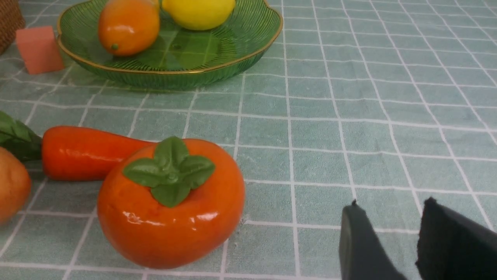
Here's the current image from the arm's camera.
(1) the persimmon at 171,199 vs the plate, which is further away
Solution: the plate
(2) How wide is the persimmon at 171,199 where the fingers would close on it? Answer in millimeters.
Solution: about 89 mm
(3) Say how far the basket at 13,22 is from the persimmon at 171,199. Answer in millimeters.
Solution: about 389 mm
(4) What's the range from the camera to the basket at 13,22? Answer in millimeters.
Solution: about 431 mm
